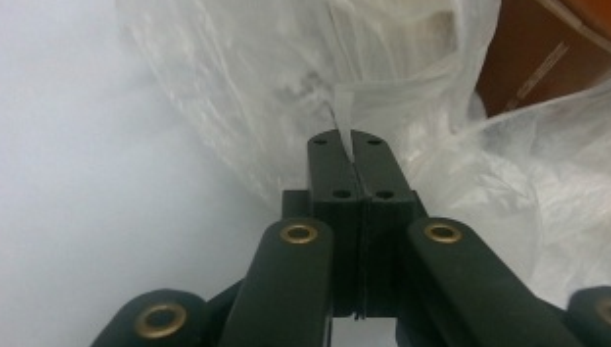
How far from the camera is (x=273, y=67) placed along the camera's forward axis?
145 mm

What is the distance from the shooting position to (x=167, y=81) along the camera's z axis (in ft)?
0.475

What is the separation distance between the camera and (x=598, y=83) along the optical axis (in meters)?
0.111

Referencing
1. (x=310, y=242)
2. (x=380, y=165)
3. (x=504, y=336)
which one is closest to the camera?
(x=504, y=336)

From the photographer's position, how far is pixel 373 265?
8.4 cm

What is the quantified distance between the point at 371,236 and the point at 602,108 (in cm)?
9.8

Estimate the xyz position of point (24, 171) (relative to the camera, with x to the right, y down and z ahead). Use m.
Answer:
(-0.087, -0.001, 0.134)

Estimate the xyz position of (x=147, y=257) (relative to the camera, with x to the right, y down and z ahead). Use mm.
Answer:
(-45, 24, 123)

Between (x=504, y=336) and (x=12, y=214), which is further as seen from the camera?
(x=12, y=214)

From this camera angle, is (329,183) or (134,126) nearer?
(329,183)

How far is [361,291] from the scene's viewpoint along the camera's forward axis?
0.086 metres

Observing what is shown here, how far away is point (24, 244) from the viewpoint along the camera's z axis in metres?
0.122

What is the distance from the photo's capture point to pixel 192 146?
139mm

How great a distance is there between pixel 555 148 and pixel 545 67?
0.089ft

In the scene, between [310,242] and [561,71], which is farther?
[561,71]

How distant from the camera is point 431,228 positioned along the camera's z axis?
0.256 ft

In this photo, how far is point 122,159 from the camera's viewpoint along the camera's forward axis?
0.454 ft

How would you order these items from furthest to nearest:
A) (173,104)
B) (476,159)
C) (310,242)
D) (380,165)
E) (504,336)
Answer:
(173,104) > (476,159) > (380,165) > (310,242) > (504,336)

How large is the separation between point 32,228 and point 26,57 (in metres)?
0.068

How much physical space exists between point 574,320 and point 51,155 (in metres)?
0.145

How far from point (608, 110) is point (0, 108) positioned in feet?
0.647

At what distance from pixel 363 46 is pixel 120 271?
0.100 meters

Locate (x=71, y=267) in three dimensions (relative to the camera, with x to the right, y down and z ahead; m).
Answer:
(-0.066, 0.027, 0.120)
